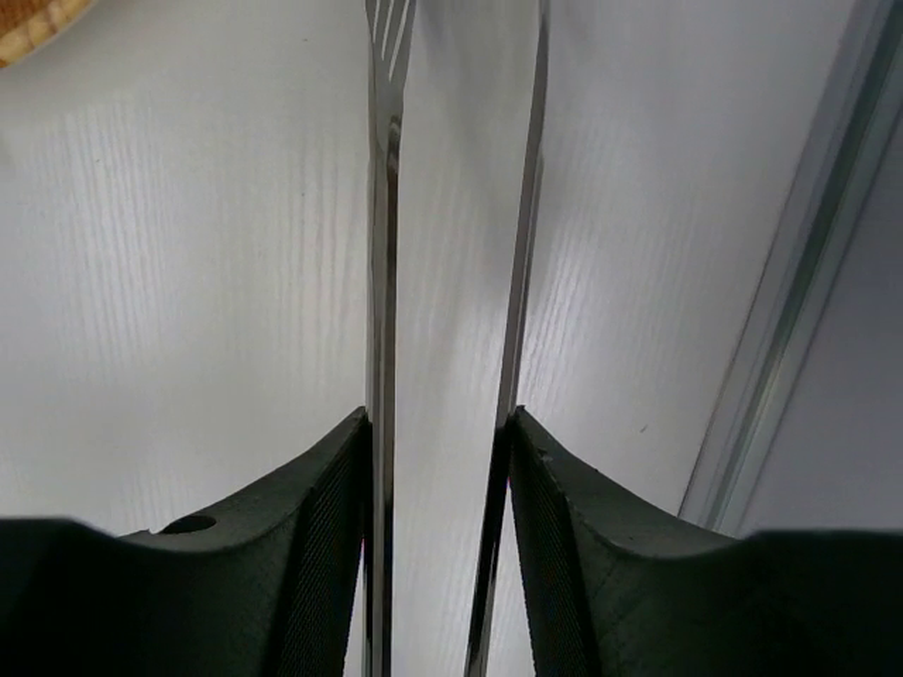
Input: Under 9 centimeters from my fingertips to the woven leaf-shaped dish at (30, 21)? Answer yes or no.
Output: no
